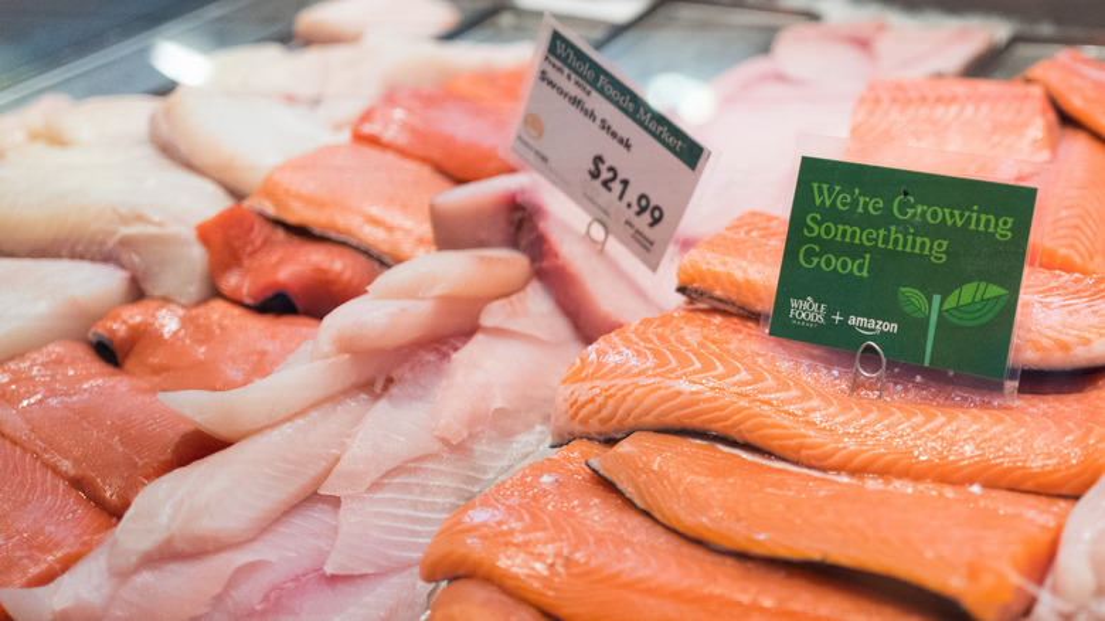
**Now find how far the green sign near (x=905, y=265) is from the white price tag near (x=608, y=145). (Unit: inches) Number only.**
7.0

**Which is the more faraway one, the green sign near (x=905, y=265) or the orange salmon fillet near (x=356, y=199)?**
orange salmon fillet

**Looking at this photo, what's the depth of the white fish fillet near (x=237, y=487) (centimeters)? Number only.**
50.7

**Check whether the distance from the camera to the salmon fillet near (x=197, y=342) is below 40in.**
yes

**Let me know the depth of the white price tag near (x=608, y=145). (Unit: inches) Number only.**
23.3

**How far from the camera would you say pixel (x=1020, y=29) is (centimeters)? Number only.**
90.5

